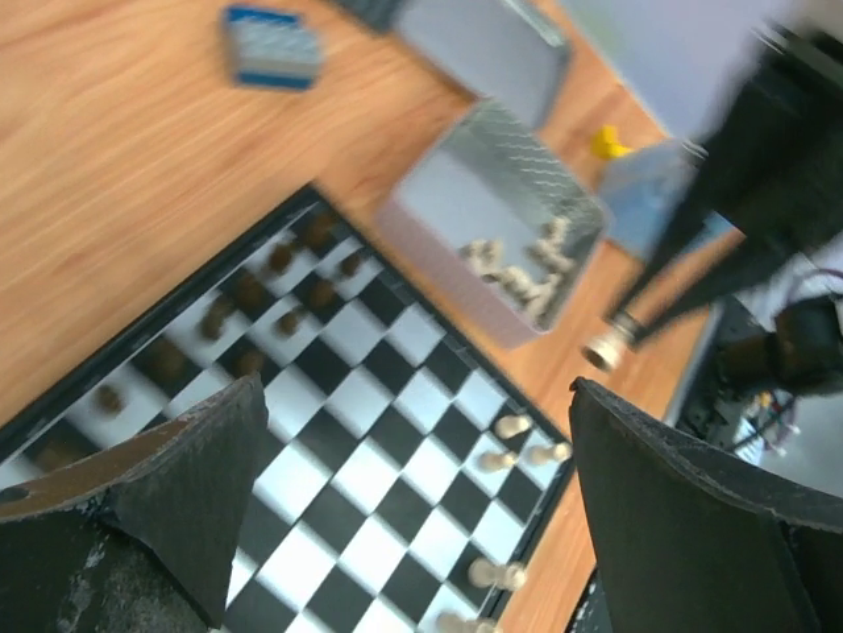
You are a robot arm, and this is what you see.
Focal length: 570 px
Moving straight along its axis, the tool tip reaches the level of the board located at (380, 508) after 6.3 cm.
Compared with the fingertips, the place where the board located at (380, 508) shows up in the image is lower.
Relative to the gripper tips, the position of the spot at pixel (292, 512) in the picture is lower.
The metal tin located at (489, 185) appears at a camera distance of 55.2 cm.
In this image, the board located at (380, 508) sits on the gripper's left.
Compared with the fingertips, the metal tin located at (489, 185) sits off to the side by 6.3 cm to the right.
